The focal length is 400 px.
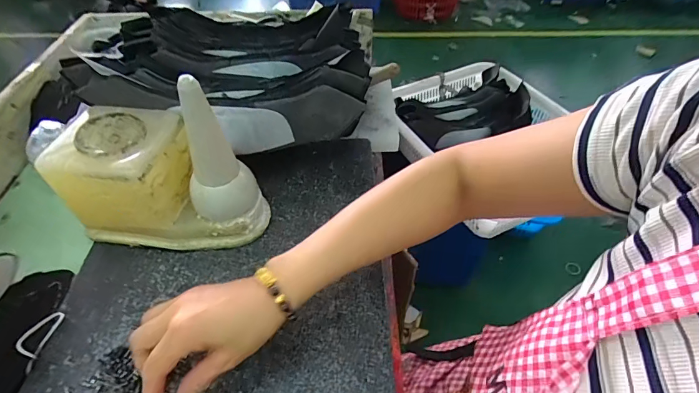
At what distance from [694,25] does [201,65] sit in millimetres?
2108

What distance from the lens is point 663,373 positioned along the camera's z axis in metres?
0.20

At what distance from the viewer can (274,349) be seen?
15.00 inches

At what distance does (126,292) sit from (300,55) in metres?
0.35

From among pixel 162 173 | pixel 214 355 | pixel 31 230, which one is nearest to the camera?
pixel 214 355

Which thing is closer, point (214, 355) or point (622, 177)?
point (622, 177)

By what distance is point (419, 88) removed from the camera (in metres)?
0.94

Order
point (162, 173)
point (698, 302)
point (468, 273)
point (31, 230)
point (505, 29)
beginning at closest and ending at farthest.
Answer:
1. point (698, 302)
2. point (162, 173)
3. point (31, 230)
4. point (468, 273)
5. point (505, 29)

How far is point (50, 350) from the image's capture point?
1.248 feet

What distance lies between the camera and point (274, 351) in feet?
1.25

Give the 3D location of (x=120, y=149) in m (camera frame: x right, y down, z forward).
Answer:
(-0.226, -0.047, 0.394)

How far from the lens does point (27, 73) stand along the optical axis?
0.60 metres

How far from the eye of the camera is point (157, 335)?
0.32m

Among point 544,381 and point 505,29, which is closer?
point 544,381

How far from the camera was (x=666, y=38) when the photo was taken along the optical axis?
1614 millimetres

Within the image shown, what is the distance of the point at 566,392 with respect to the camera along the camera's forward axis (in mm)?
231

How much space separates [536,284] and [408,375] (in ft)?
2.97

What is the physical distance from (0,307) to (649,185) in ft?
1.99

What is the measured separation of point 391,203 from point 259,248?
180mm

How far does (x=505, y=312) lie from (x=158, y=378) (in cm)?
118.8

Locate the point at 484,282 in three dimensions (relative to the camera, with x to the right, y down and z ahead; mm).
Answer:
(427, 271, 1261)

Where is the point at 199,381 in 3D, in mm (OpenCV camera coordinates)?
(-120, 148, 319)
